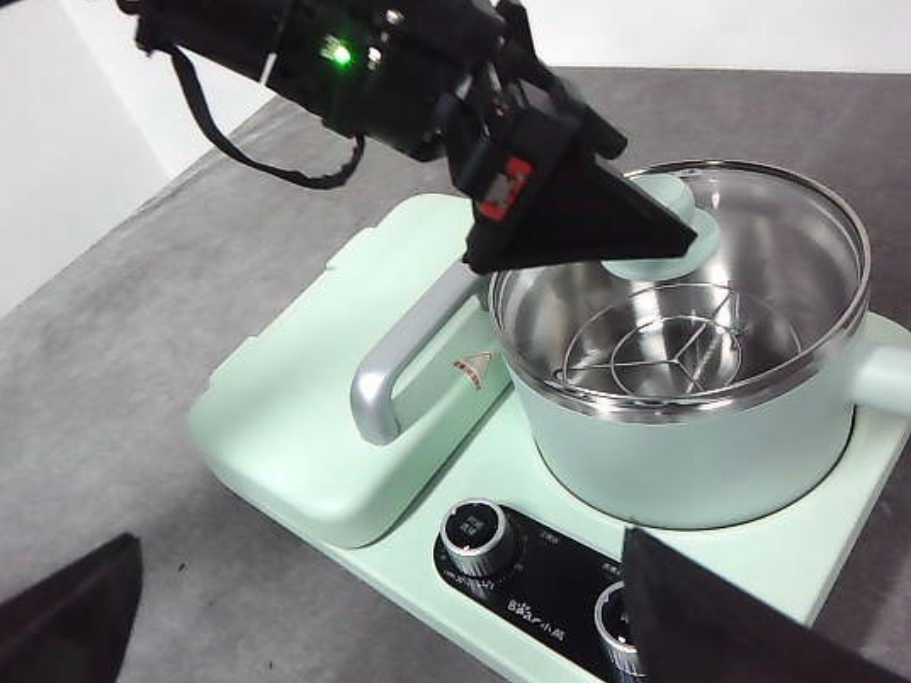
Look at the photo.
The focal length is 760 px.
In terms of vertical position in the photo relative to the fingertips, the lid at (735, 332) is further up.
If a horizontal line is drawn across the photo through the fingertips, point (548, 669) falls below it.
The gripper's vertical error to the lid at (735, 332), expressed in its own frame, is 4 centimeters down.
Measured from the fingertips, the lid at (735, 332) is 30 centimeters away.
